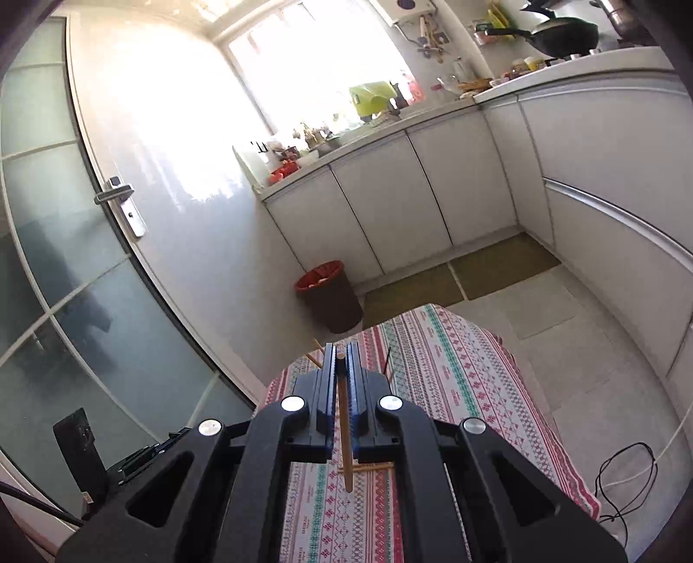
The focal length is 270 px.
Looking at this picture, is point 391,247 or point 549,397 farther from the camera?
point 391,247

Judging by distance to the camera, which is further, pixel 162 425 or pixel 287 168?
pixel 287 168

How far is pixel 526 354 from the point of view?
2.246ft

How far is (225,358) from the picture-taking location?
0.639m

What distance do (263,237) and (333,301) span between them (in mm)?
448

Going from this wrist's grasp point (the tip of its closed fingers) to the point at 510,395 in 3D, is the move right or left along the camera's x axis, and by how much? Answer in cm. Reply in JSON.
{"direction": "right", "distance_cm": 30.5}

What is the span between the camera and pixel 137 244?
0.483 meters

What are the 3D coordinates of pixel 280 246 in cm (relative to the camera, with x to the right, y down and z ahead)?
(-31.7, -20.4, 133.5)

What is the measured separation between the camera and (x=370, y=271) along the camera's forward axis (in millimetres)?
1453

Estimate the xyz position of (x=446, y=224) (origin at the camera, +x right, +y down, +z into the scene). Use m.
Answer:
(0.530, -0.314, 1.258)

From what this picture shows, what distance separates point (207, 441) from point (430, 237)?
4.504ft

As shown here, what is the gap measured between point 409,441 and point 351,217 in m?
1.307

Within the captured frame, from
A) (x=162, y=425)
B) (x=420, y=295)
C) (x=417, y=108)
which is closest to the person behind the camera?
(x=162, y=425)

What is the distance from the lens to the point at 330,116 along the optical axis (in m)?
1.593

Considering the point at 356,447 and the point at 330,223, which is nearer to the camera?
the point at 356,447

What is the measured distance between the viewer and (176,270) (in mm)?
641

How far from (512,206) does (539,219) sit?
26.9 centimetres

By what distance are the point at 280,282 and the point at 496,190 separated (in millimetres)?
1161

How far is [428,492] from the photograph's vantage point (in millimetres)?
44

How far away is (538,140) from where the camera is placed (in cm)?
62.0

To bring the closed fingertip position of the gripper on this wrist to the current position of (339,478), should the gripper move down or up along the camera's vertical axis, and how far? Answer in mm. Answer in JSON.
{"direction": "down", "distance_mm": 329}

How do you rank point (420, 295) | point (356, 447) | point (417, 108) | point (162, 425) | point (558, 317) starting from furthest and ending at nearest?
1. point (417, 108)
2. point (420, 295)
3. point (558, 317)
4. point (162, 425)
5. point (356, 447)

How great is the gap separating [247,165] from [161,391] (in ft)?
3.911

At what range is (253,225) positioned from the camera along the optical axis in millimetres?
1159

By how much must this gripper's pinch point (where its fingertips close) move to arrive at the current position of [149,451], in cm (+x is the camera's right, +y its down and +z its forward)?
(-22.7, 15.8, 7.6)

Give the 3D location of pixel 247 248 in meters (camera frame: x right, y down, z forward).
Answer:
(-0.395, -0.159, 1.058)

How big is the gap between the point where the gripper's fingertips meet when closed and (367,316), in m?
1.234
